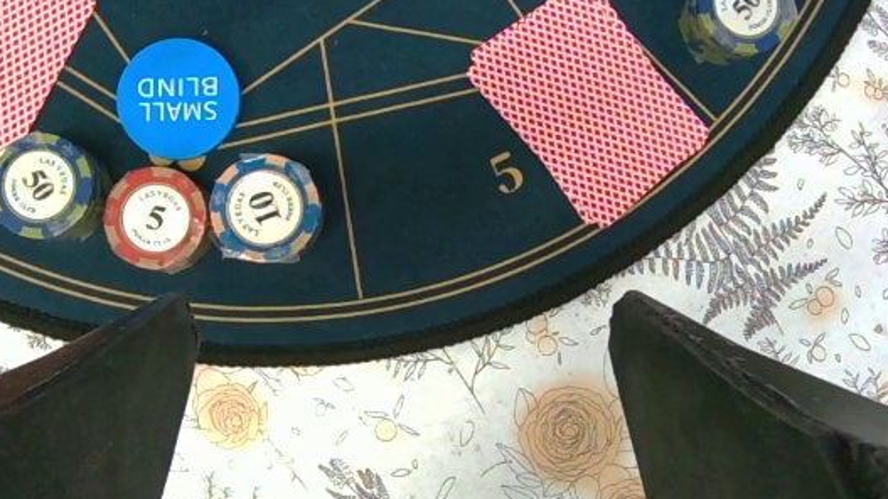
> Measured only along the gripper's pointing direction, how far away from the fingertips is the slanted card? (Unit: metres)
Roughly 0.146 meters.
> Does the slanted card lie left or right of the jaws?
Right.
